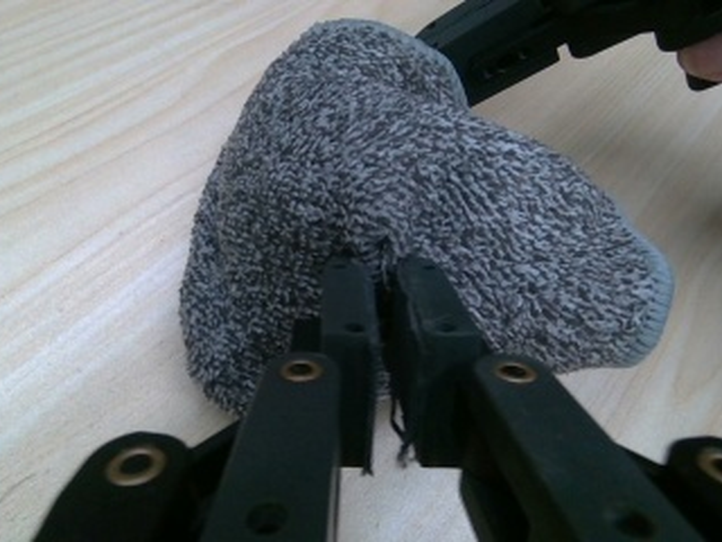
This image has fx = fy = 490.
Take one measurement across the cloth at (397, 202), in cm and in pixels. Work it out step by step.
Real span: about 9.1 cm
Edges: (192, 227), (589, 180)
Span in the image = sqrt((589 - 192)^2 + (227 - 180)^2) = 400 px
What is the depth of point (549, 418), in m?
0.060
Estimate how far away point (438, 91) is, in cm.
11.3
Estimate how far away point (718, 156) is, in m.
0.223
